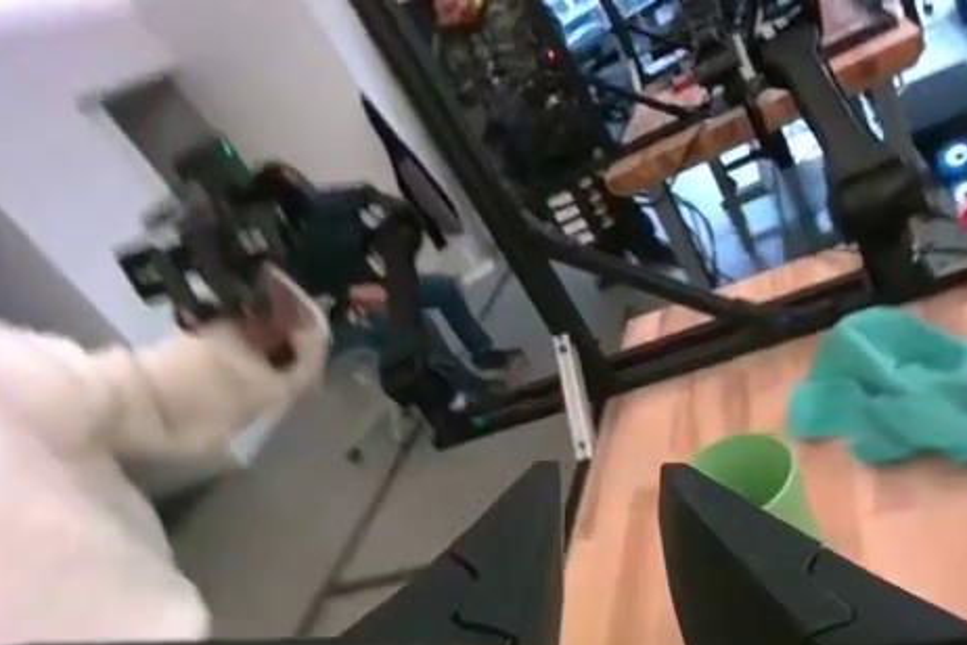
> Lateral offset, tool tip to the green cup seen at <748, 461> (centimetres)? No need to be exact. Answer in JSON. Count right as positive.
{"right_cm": 13}
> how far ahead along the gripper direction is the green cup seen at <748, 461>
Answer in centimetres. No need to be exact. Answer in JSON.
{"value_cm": 35}
